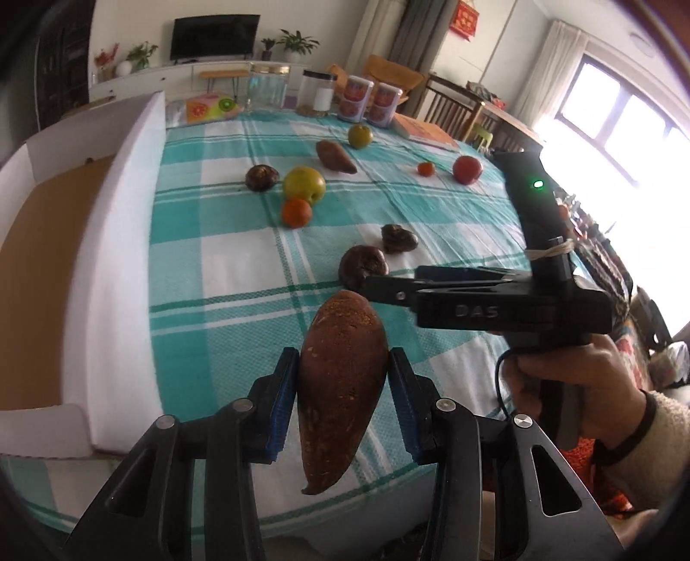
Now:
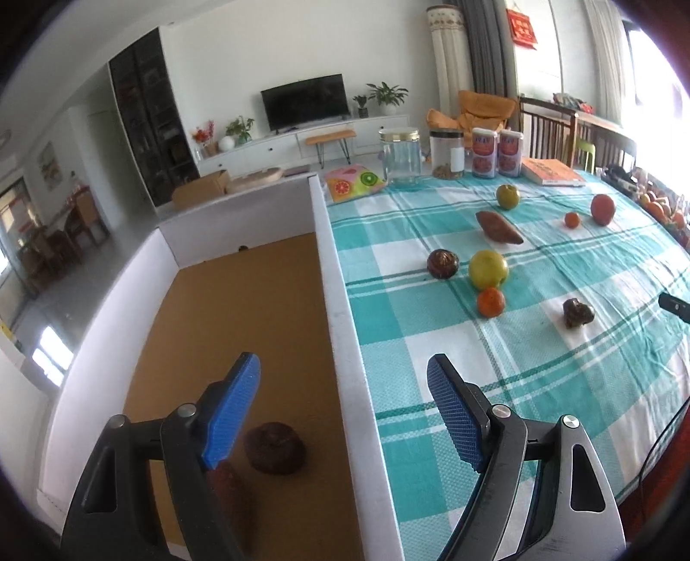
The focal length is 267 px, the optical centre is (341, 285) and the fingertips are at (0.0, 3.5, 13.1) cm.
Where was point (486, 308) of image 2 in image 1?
[289, 217]
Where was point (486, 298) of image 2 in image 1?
[289, 207]
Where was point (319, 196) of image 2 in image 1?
[152, 111]
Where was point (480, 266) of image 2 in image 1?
[292, 179]
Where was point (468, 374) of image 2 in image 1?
[255, 276]
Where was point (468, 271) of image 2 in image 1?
[284, 185]
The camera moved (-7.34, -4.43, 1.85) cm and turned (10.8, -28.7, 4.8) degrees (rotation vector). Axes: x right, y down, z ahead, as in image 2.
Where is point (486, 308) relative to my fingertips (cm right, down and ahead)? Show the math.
In image 1: (289, 217)
Lens distortion: too large to triangulate
Depth ≈ 24.8 cm
Right of the camera ≈ 15.1 cm
Down from the camera ≈ 2.4 cm
From the fingertips = (right, down, depth) − fingertips = (15.1, 2.4, 24.8) − (0.0, 3.5, 13.1) = (15.1, -1.1, 11.7) cm
Is that point where the fingertips would close? no
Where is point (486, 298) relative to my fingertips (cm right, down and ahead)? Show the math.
In image 1: (289, 207)
Lens distortion: too large to triangulate
Depth ≈ 24.9 cm
Right of the camera ≈ 15.1 cm
Down from the camera ≈ 1.4 cm
From the fingertips = (right, down, depth) − fingertips = (15.1, 1.4, 24.9) − (0.0, 3.5, 13.1) = (15.1, -2.1, 11.8) cm
Is that point where the fingertips would close? no
